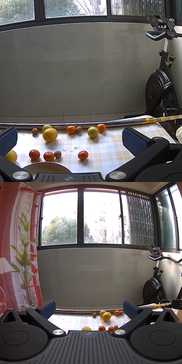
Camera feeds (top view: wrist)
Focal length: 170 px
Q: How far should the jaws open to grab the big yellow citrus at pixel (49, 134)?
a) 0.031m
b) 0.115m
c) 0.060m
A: c
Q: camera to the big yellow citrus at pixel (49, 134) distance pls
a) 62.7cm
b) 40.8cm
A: a
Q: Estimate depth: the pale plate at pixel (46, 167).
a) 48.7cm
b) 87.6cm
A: a
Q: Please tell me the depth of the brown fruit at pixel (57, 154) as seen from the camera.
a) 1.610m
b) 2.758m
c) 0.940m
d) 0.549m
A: d
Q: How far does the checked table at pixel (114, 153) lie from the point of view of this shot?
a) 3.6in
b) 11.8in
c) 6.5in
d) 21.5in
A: d
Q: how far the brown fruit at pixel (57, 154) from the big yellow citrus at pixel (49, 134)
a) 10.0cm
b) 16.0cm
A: a
